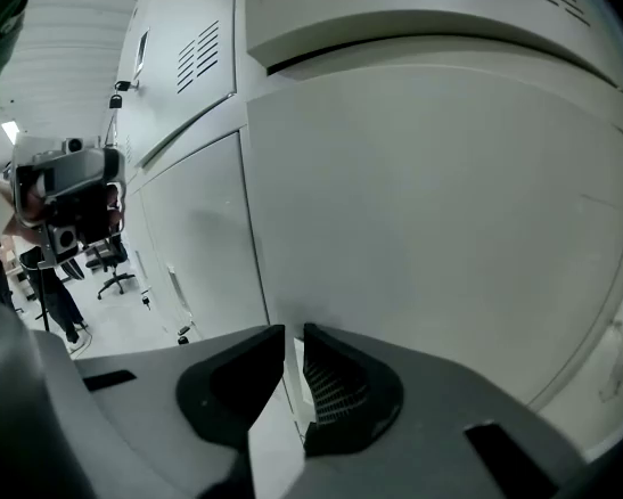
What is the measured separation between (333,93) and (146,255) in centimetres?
46.1

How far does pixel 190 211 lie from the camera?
15.4 cm

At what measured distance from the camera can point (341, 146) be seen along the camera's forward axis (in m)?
0.080

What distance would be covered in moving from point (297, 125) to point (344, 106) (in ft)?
0.089

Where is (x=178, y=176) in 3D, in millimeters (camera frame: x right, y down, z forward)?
(-141, -78, 143)

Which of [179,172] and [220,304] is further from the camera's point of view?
[220,304]

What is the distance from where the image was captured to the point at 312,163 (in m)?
0.088

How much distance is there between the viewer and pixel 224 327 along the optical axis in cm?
21.4

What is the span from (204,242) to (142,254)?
13.10 inches

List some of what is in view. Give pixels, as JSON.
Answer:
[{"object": "small padlock", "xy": [115, 99]}, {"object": "office chair", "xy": [113, 262]}, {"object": "large locker door", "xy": [443, 211]}]

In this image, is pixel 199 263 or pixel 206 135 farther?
pixel 199 263

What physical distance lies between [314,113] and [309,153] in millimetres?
22

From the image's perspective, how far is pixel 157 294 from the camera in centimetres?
35.7

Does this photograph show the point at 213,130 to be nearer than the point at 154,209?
Yes

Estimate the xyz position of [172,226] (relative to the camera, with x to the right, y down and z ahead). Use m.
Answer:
(-0.183, -0.030, 0.185)

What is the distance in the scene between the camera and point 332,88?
0.068 meters

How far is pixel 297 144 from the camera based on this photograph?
8.6 cm

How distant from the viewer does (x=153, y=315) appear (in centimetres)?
111.0
